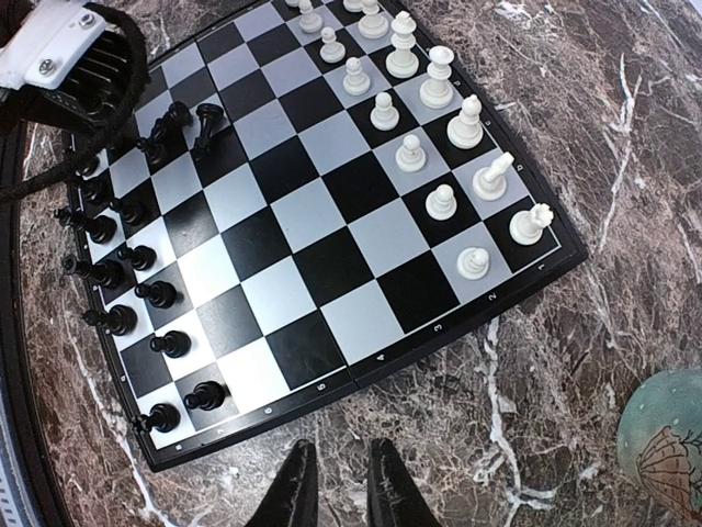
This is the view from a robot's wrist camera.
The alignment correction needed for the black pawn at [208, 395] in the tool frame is 7.0cm left and 5.4cm down.
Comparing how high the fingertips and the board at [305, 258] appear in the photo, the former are lower.
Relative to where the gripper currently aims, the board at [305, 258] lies 1.9cm left and 0.6cm up.
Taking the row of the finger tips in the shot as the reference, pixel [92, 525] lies below it.
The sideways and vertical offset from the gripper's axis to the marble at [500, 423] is 8.7cm right and 6.8cm down.
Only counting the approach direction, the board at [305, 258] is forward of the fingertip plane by 11.5cm.
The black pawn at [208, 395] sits 18.2cm from the camera.
